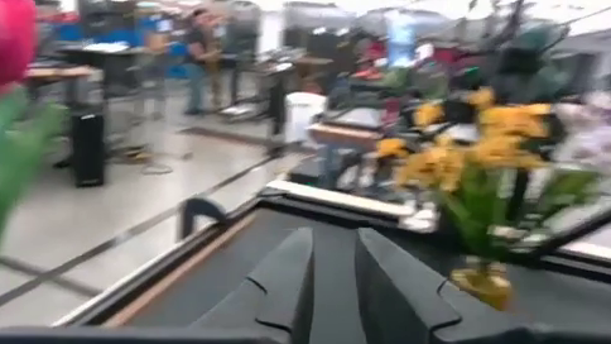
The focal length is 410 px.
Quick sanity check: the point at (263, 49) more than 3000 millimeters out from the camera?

yep

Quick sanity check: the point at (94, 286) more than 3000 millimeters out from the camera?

nope

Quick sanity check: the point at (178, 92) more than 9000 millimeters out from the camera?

nope

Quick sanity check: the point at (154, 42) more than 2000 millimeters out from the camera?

yep

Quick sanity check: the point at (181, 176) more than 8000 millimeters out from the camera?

nope

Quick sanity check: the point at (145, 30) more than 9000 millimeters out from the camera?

nope

